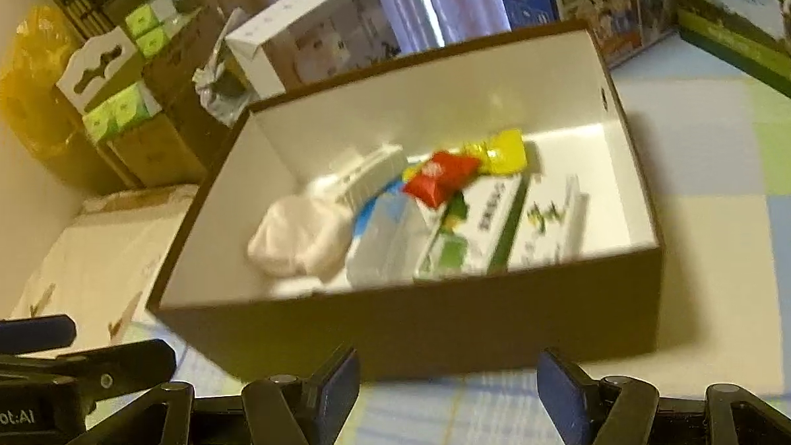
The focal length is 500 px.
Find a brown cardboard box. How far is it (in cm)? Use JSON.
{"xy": [542, 81], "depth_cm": 43.1}
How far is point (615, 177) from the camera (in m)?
0.414
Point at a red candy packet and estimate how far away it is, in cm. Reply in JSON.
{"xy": [443, 173], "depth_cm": 40.4}
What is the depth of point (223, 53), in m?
1.113
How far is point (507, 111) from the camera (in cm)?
46.0
